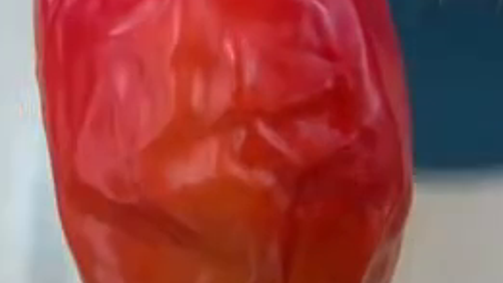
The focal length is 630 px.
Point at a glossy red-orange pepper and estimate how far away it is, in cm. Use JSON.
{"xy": [224, 183], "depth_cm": 8.0}
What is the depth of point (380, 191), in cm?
8.6
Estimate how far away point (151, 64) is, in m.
0.081
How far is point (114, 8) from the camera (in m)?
0.082
